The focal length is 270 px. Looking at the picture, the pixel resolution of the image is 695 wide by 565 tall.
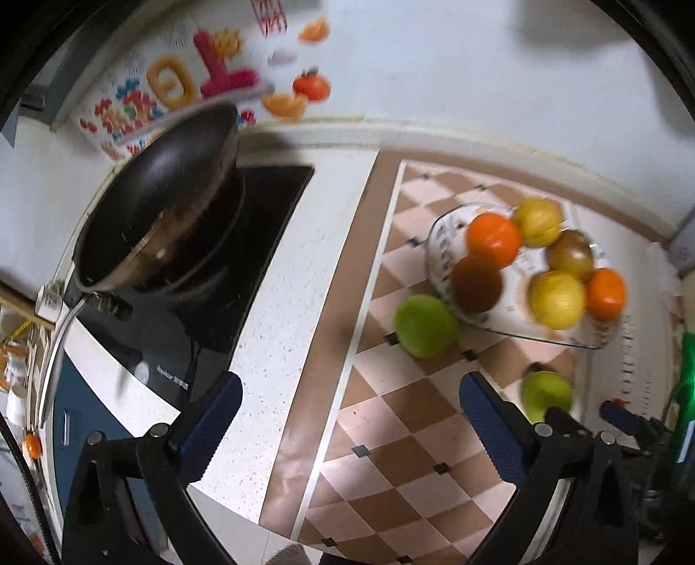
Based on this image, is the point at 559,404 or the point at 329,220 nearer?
the point at 559,404

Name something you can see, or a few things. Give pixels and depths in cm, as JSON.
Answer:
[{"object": "dark pan", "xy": [160, 195], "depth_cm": 33.5}, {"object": "speckled white counter", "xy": [304, 269], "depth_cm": 31.2}]

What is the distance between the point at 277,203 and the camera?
1.176ft

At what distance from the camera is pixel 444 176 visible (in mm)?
338

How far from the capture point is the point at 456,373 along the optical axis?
0.787 feet

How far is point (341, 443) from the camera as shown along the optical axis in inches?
9.06

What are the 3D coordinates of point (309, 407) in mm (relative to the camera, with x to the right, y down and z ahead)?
(-40, 113, 249)

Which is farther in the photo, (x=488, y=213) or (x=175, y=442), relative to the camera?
(x=488, y=213)

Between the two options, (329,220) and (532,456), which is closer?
(532,456)

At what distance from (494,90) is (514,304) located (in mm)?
279

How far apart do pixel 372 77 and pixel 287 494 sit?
519 mm

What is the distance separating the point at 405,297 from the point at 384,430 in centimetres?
13.9

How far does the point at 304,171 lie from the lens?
378mm

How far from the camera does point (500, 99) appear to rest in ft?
0.786

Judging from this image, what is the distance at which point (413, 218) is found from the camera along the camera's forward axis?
12.44 inches

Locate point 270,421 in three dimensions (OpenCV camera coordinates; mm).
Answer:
(-82, 132, 248)

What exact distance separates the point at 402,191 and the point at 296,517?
41.8 cm

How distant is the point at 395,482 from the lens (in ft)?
0.679
